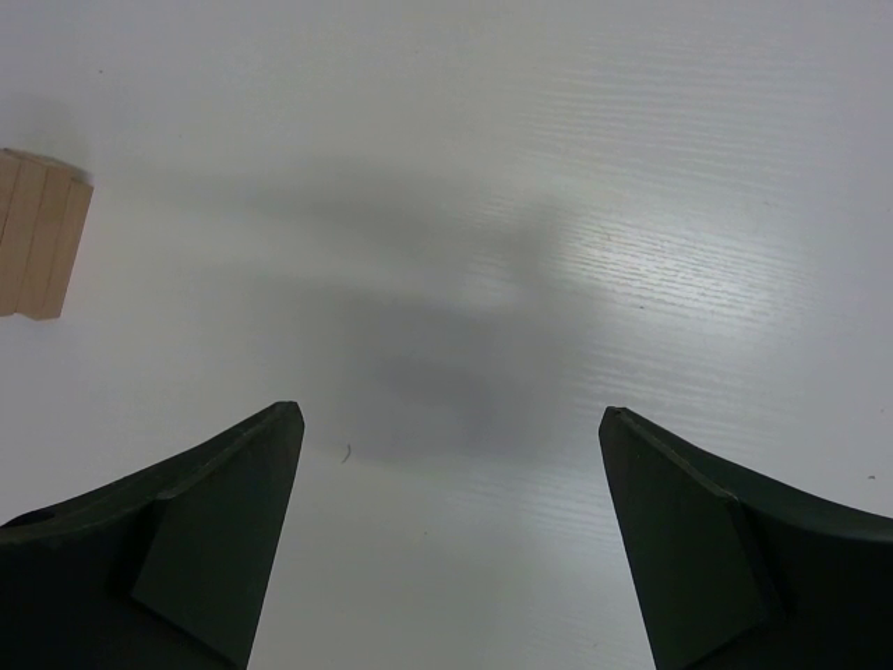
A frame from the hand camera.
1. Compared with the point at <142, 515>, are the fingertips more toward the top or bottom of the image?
top
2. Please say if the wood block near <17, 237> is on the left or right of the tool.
left
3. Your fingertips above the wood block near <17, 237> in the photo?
no
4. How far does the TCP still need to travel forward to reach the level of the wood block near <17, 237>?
4.8 inches
